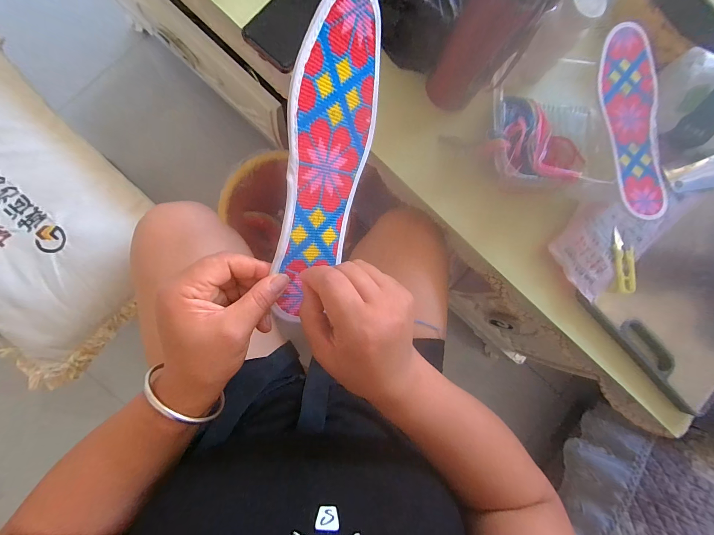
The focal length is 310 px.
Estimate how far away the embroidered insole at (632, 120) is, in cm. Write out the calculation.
Opposite edges: (622, 22), (638, 218)
True span ~ 24.9 cm
Apparent span = sqrt((638 - 622)**2 + (218 - 22)**2) = 197 px
Distance from the camera = focal length * true span / apparent span = 310 * 24.9 / 197 = 39.2 cm
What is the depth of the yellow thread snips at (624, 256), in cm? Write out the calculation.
Opposite edges: (617, 228), (623, 293)
True span ~ 9.0 cm
Apparent span = sqrt((623 - 617)**2 + (293 - 228)**2) = 65 px
Distance from the camera = focal length * true span / apparent span = 310 * 9.0 / 65 = 42.9 cm
